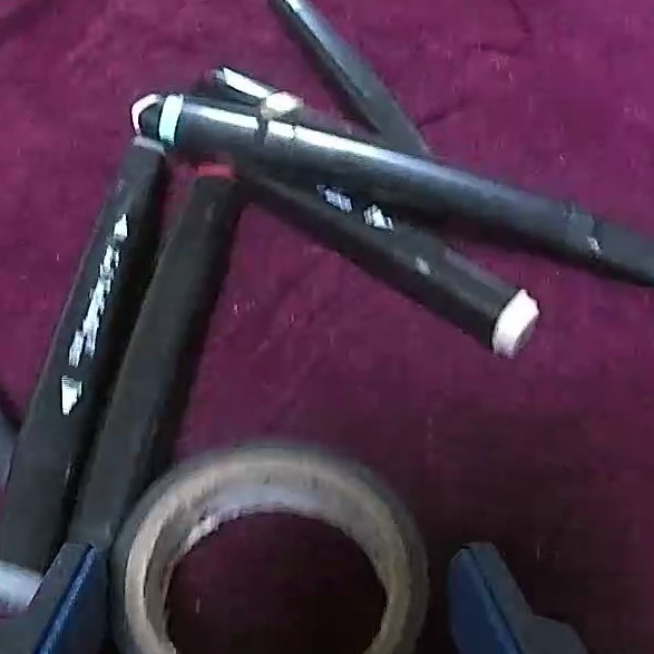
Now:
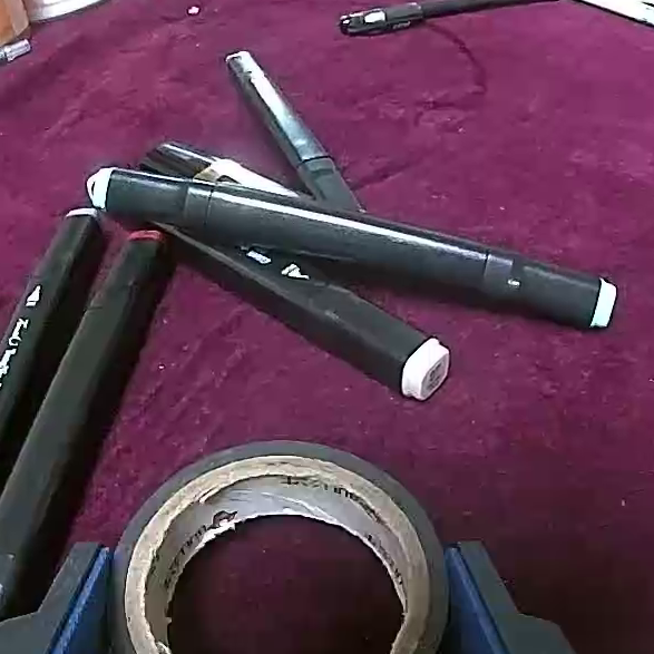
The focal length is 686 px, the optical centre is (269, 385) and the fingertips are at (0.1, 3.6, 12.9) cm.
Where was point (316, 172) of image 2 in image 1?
[384, 112]
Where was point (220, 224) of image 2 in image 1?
[299, 164]
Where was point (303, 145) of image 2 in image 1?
[361, 82]
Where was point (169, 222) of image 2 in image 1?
[240, 158]
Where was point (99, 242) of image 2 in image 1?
[164, 175]
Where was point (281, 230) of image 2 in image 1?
[365, 174]
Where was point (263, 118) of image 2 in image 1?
[314, 51]
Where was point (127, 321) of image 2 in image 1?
[209, 259]
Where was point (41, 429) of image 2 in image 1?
[133, 370]
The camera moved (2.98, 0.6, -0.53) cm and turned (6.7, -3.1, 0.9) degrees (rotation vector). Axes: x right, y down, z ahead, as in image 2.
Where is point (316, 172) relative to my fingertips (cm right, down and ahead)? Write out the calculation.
Match in image 1: (384, 112)
Lens distortion: significant, but it mostly cancels in the depth
With the camera's turn undone = (384, 112) rotated by (-6.7, 3.1, -0.9) degrees = (414, 197)
Parallax in x = 414 - 316 = 98 px
Pixels from centre = 414 - 269 = 145 px
Depth = (focal length × move right - pixels from centre × move ahead) / parallax = (686 × 2.98 - 145 × (-0.53)) / 98 = (2044.28 - (-76.85)) / 98 = 2121.13 / 98 = 21.6 cm
Right of the camera ≈ 1.6 cm
Down from the camera ≈ -6.9 cm
From the fingertips = (right, down, depth) - fingertips = (1.6, -6.9, 21.6) - (0.1, 3.6, 12.9) = (1.5, -10.5, 8.7) cm
If I closed now, would that point be between the fingertips? no
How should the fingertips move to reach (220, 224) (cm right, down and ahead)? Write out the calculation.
Match in image 1: (299, 164)
Lens distortion: small
With the camera's turn undone = (299, 164) rotated by (-6.7, 3.1, -0.9) degrees = (332, 248)
Parallax in x = 332 - 220 = 112 px
Pixels from centre = 332 - 269 = 63 px
Depth = (focal length × move right - pixels from centre × move ahead) / parallax = (686 × 2.98 - 63 × (-0.53)) / 112 = (2044.28 - (-33.39)) / 112 = 2077.67 / 112 = 18.6 cm
Right of the camera = (x - centre x) × depth / focal length = (220 - 269) × 18.6 / 686 = -1.3 cm
Down from the camera = (y - centre y) × depth / focal length = (224 - 385) × 18.6 / 686 = -4.4 cm
From the fingertips = (right, down, depth) - fingertips = (-1.3, -4.4, 18.6) - (0.1, 3.6, 12.9) = (-1.4, -8.0, 5.7) cm
If I closed now, would that point be between the fingertips? no
